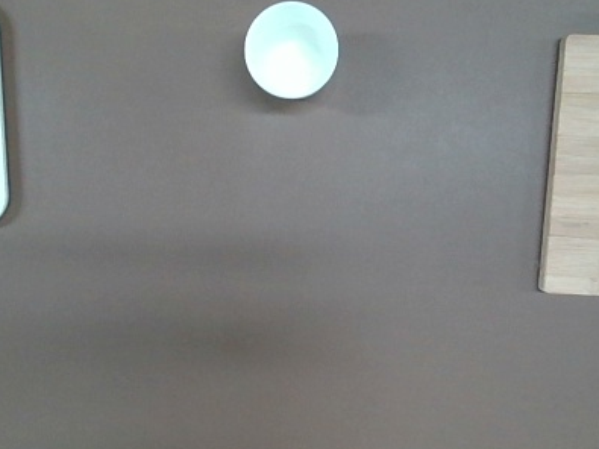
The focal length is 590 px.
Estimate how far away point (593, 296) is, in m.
0.569
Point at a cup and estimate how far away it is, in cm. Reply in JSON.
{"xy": [290, 40], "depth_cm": 54.3}
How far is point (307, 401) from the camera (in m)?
0.595
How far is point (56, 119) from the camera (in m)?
0.571
